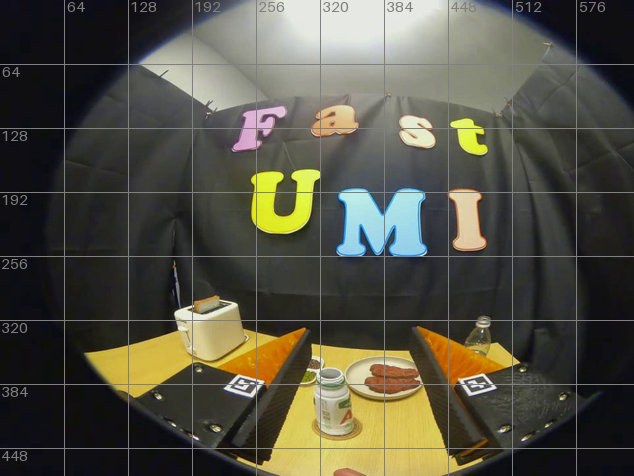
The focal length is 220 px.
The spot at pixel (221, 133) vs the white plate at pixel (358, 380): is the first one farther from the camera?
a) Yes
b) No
a) Yes
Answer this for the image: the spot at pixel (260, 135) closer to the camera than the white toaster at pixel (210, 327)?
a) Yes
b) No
b) No
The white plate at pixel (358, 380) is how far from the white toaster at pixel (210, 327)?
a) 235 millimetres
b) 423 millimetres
b) 423 millimetres
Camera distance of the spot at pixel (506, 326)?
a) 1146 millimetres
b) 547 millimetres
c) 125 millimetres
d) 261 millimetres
b) 547 millimetres
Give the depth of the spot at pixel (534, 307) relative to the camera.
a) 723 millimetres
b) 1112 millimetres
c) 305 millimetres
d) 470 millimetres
d) 470 millimetres
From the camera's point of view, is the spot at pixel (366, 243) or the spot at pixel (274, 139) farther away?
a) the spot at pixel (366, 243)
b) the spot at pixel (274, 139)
b) the spot at pixel (274, 139)
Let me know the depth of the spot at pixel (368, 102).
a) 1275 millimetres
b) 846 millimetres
b) 846 millimetres
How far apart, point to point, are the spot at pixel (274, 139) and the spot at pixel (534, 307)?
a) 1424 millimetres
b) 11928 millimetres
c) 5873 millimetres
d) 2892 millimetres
a) 1424 millimetres
